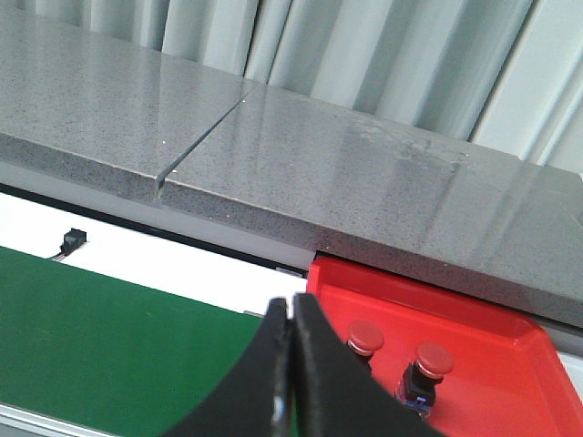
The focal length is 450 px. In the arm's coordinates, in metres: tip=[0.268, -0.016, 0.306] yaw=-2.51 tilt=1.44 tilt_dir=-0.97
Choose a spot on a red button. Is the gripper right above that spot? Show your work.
Red button: at (365, 336)
Going straight down, the gripper lands: below the picture
Offset right in the picture ≈ 0.116 m
Offset up in the picture ≈ 0.238 m
Picture right, in the arm's axes = (cos(yaw), sin(yaw)) = (cos(-2.51), sin(-2.51)) = (-0.807, -0.590)
Picture up, in the arm's axes = (-sin(yaw), cos(yaw)) = (0.590, -0.807)
Move = offset right × picture right + offset up × picture up = 0.116 × (-0.807, -0.590) + 0.238 × (0.590, -0.807) = (0.047, -0.261) m
Target = tip + move = (0.268, -0.016) + (0.047, -0.261) = (0.315, -0.277) m
Length of the move = √(0.047² + (-0.261)²) = 0.265 m
Lined up (within 0.02 m)? 0.265 ≥ 0.02, so no
